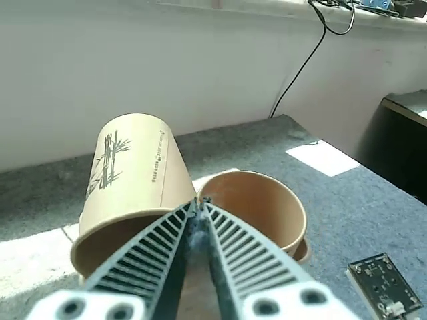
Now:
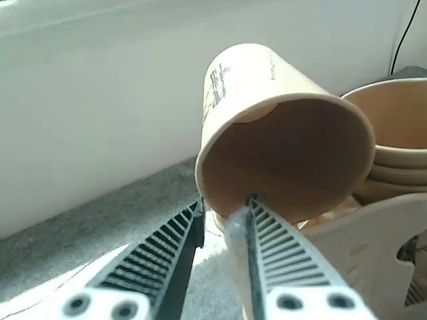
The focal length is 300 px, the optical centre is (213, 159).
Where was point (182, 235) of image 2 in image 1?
on the gripper
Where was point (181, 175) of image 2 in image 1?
[59, 176]
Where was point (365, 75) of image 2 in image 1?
[251, 115]
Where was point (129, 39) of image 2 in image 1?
[29, 27]
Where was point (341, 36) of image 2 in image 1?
[238, 78]
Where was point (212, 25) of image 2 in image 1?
[124, 38]
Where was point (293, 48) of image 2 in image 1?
[197, 78]
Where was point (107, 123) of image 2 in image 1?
out of view
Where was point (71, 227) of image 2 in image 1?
out of view
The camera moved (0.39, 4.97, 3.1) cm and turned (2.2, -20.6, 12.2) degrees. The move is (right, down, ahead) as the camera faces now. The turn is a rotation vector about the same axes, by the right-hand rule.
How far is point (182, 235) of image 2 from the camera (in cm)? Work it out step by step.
Match in image 1: it moves with the camera, so can't triangulate
Estimated depth ≈ 11.2 cm
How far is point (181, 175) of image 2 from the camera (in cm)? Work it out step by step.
Match in image 1: (59, 176)
Lens distortion: small
Without the rotation = (59, 176) rotated by (-2.2, 20.6, -12.2) degrees = (185, 204)
Disparity in y = 204 − 175 = 29 px
Pixels from centre = 204 − 159 = 45 px
Depth = (focal length × move down − pixels from centre × move ahead) / disparity = (300 × 4.97 − 45 × 3.1) / 29 = (1491 − 139.5) / 29 = 1351.5 / 29 = 46.6 cm
